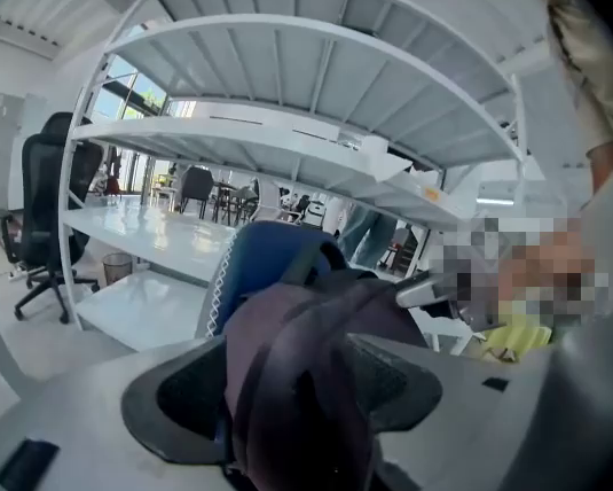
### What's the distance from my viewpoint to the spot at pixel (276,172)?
Roughly 95.9 centimeters.

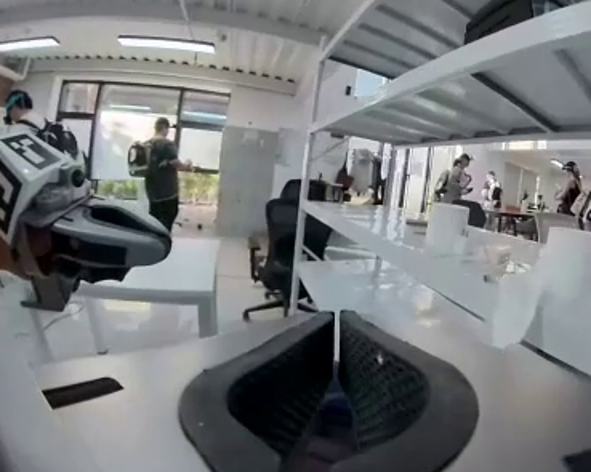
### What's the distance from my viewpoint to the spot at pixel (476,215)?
Roughly 200.4 centimeters.

